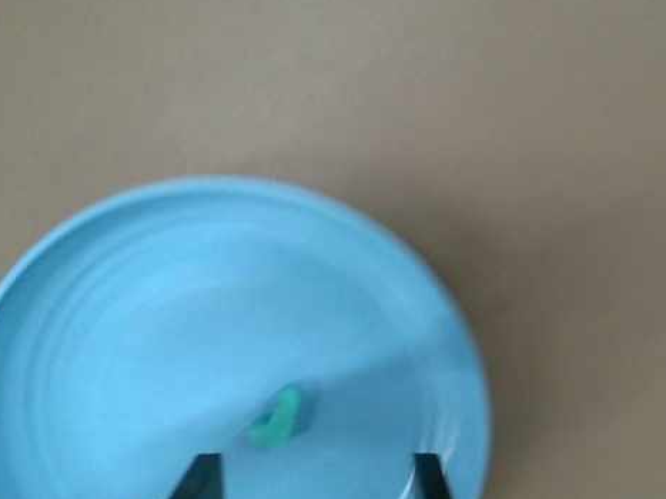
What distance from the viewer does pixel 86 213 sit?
193mm

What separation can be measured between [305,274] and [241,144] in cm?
5.6

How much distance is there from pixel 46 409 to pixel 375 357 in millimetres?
134

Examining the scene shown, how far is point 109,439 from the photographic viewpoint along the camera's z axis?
22.7cm

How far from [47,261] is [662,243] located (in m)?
0.238

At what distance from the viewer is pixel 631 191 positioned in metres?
0.217

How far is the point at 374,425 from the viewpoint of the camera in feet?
0.734

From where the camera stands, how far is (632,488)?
233mm

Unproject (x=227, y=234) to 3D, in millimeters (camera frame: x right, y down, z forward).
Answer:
(-40, -6, 213)

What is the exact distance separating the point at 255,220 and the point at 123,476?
0.123 meters

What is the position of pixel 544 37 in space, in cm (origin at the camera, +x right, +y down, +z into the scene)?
(8.0, -8.0, 20.9)

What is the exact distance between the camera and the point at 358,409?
0.733 feet

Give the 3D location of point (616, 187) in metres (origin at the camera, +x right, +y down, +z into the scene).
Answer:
(0.113, -0.025, 0.217)

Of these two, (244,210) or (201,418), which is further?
(201,418)

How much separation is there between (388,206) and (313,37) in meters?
0.069

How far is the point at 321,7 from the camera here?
209mm

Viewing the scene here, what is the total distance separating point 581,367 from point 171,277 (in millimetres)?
172

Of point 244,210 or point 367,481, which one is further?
point 367,481

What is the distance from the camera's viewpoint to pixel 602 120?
8.39 inches

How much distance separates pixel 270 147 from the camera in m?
0.215
